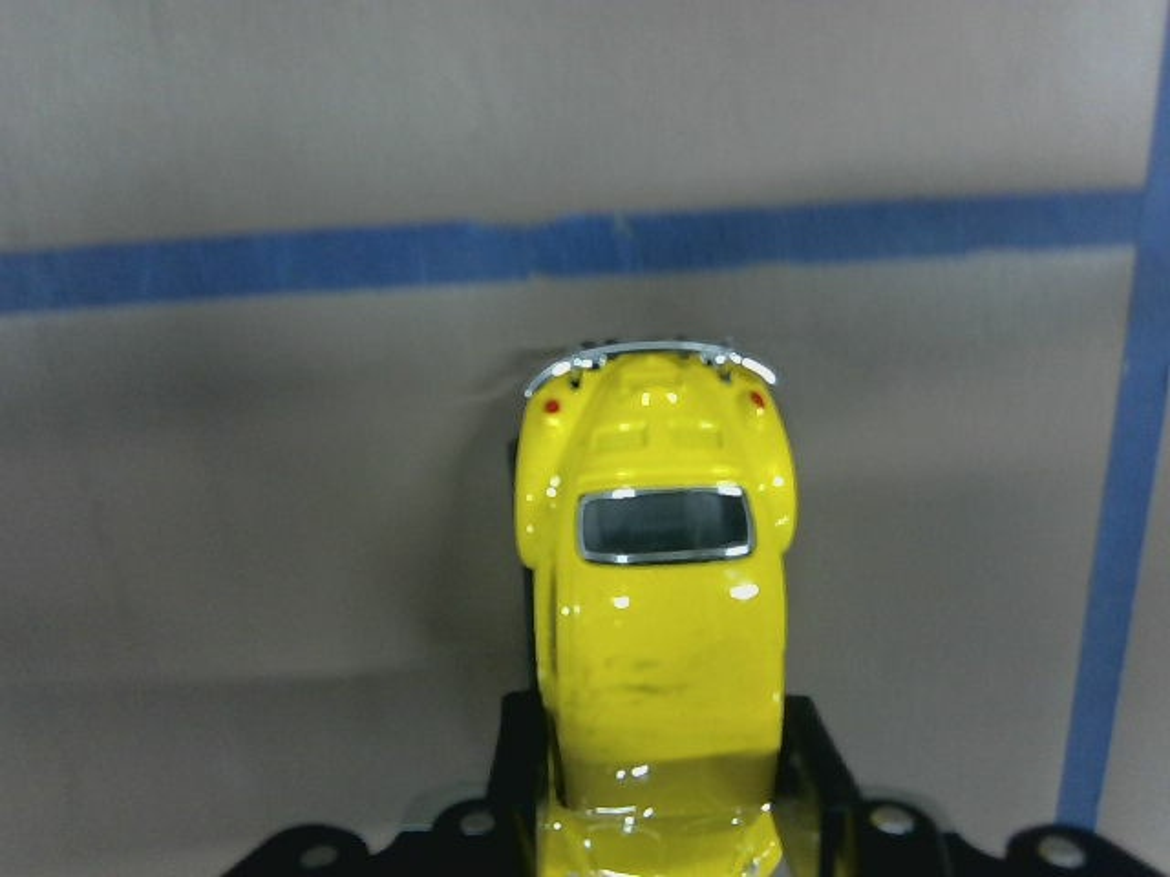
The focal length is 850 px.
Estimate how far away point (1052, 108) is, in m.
0.14
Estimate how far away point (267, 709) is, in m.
0.17
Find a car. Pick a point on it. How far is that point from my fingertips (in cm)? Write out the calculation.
Where the fingertips would meet: pixel (655, 745), depth: about 16.0 cm
Car: pixel (655, 479), depth: about 13.3 cm
Ahead = object depth - fingertip depth = 13.3 - 16.0 = -2.7 cm
Right of the fingertips: about -0.2 cm
Down from the fingertips: about -5.2 cm
Distance = sqrt(ahead^2 + right^2 + down^2) = sqrt((-2.7)^2 + (-0.2)^2 + (-5.2)^2) = 5.9 cm
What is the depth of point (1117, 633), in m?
0.17
